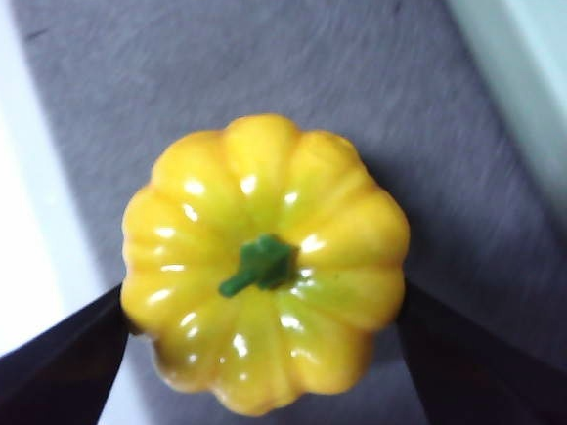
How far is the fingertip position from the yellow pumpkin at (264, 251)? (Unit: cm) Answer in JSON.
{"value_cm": 3.4}

